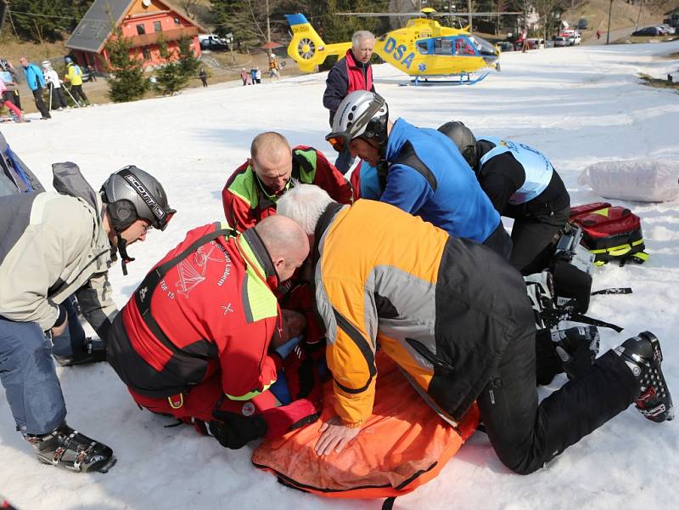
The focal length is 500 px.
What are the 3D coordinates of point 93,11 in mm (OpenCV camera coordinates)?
(-21504, -21281, 44031)

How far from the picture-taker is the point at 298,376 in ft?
9.45

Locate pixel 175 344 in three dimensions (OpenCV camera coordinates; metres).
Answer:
(-0.76, 0.42, 2.34)

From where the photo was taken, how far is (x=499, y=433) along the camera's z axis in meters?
2.28

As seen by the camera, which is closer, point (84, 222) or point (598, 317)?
point (84, 222)

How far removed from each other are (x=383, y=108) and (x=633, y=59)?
83.6ft

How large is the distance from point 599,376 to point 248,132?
10114mm

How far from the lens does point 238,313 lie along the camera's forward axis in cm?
225

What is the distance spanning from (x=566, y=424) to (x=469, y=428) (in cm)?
45

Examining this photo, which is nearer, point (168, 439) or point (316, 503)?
point (316, 503)

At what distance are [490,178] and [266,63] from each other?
41504 millimetres

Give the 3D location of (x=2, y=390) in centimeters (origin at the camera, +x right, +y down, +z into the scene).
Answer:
(-220, 88, 328)

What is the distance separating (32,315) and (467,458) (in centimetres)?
222

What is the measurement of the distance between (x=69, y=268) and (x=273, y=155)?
146cm

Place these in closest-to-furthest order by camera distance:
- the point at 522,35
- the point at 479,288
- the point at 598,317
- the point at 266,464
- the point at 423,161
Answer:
1. the point at 479,288
2. the point at 266,464
3. the point at 423,161
4. the point at 598,317
5. the point at 522,35

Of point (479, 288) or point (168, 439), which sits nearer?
point (479, 288)

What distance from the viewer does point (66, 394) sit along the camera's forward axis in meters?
3.30

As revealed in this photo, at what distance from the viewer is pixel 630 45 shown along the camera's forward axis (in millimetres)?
30719

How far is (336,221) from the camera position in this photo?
2.19 meters

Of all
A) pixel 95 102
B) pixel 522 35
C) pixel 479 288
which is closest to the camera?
pixel 479 288

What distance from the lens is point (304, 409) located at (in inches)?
104

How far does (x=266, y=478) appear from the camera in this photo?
8.23 ft

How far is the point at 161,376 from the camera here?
97.5 inches
